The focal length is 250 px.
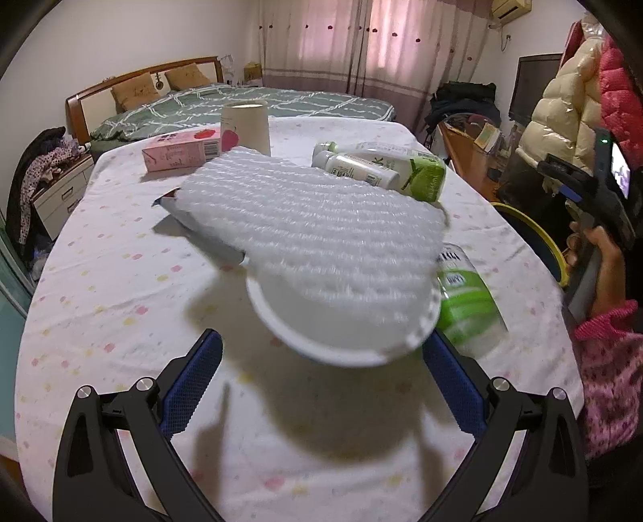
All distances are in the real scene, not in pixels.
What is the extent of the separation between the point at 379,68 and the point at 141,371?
325.4 centimetres

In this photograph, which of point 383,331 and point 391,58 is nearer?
point 383,331

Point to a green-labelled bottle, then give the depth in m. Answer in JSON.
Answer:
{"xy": [466, 305], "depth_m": 0.113}

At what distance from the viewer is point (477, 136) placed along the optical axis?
1.406 m

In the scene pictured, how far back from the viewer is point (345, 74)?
91.30 inches

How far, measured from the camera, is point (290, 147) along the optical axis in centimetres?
34.2

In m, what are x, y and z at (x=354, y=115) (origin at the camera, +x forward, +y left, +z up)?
(1.312, -0.217, 0.922)

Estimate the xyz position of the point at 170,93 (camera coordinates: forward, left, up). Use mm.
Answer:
(1575, 1390, 1599)

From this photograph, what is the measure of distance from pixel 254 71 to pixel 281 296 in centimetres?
373.6

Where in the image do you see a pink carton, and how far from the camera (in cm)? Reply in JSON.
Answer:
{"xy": [181, 153], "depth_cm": 26.7}

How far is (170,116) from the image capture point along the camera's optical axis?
124.5 cm

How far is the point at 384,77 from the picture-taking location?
2.223 meters

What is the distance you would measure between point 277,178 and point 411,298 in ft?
0.318

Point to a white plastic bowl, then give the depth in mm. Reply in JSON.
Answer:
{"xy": [297, 317], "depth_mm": 94}

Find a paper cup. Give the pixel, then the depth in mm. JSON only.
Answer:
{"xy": [245, 125], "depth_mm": 228}

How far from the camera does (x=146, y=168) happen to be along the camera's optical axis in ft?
0.885

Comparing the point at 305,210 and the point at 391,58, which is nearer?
the point at 305,210

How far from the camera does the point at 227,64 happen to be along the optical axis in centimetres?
218.6

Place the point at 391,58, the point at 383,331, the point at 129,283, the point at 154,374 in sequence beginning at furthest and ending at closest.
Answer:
1. the point at 391,58
2. the point at 129,283
3. the point at 154,374
4. the point at 383,331

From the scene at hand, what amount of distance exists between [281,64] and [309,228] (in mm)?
3528

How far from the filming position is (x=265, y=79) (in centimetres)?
261.5
